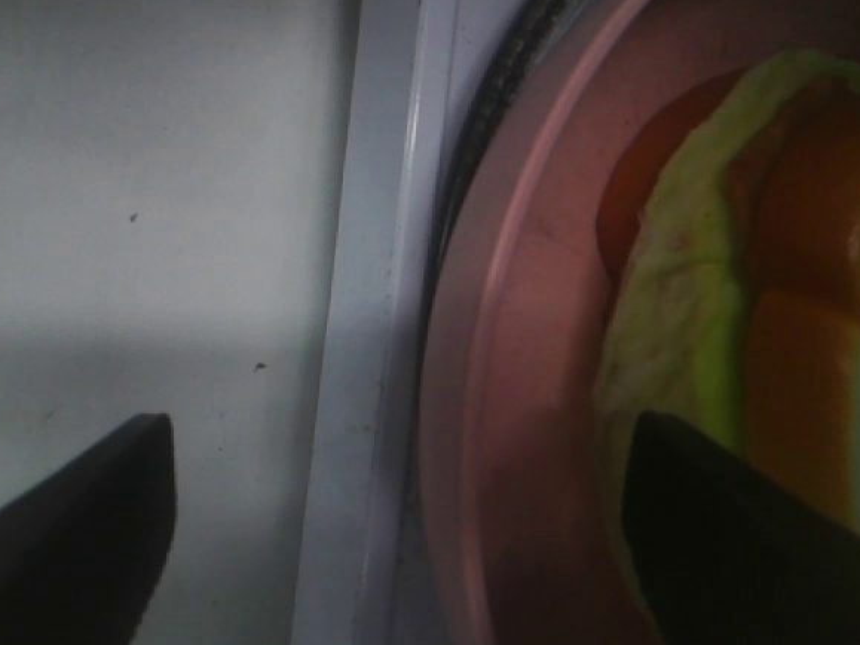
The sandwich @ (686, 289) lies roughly 0.07 m from the fingertips.
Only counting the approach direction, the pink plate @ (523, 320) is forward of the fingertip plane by 0.04 m.
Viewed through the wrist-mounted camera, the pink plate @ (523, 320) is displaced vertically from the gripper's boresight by 0.01 m up.
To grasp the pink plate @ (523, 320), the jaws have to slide right.
